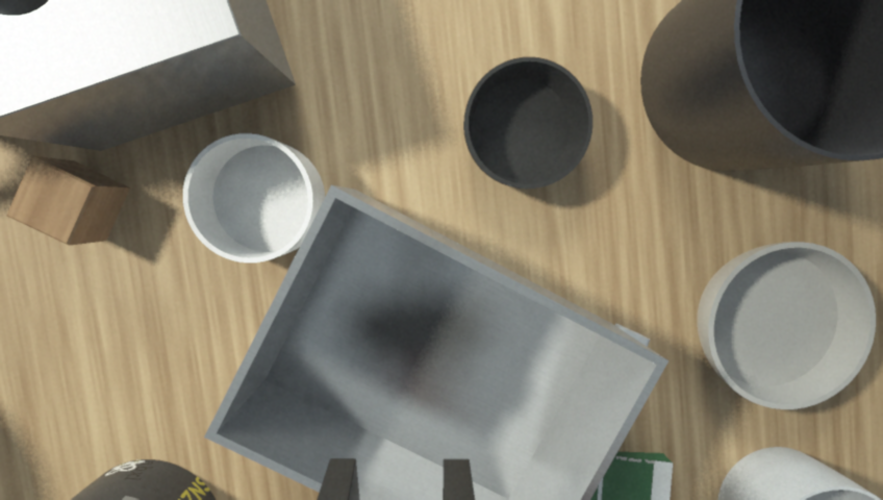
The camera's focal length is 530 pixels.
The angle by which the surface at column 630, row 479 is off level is 11 deg.
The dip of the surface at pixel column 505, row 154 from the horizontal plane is 0 deg.
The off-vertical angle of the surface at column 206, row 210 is 0 deg.
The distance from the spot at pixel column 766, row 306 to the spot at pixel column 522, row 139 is 5 inches.
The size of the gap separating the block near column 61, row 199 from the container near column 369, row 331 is 3 inches.
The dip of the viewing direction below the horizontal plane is 85 deg.
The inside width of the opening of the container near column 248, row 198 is 2 inches.
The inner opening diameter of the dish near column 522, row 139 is 2 inches.
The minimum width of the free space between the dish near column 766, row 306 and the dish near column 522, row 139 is 3 inches.
